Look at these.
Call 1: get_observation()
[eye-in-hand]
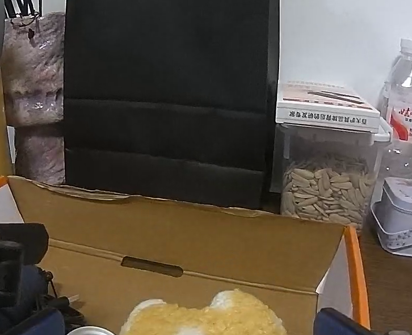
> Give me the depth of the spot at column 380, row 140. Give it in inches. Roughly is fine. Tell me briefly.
It's 14 in away.
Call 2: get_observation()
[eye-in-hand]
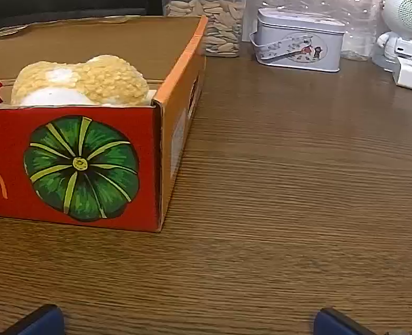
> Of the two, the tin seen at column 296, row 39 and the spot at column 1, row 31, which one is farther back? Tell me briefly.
The farther one is the tin seen at column 296, row 39.
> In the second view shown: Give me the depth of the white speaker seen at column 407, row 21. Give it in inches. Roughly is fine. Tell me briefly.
It's 19 in away.
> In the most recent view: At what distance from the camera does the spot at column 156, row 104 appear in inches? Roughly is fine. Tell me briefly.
Estimated at 7 in.
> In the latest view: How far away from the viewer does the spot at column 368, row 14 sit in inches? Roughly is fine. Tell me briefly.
Depth: 20 in.
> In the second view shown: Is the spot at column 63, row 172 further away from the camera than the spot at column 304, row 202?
no
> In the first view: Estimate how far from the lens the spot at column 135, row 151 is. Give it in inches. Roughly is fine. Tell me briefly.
Maybe 18 in.
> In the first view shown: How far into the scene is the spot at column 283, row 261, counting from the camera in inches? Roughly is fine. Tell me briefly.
I'd say 12 in.
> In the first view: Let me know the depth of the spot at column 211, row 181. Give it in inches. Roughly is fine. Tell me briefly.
About 17 in.
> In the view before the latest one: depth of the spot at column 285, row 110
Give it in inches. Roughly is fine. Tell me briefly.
14 in from the camera.
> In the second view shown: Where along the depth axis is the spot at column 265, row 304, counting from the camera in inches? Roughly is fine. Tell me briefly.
Roughly 6 in from the viewpoint.
